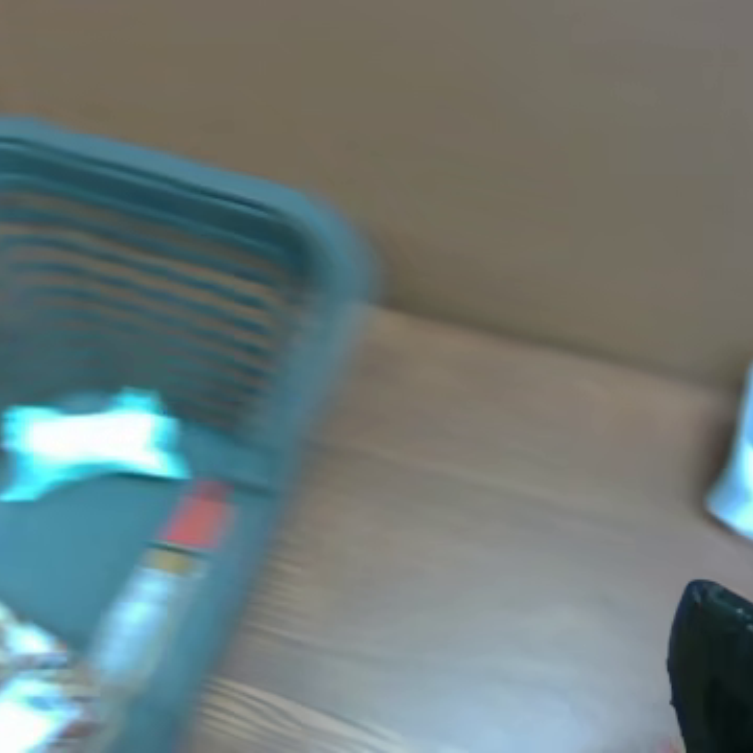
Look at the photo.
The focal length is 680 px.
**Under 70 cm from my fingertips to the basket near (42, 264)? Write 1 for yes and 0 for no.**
1

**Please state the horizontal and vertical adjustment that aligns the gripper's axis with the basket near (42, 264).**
left: 17.8 cm and down: 6.2 cm

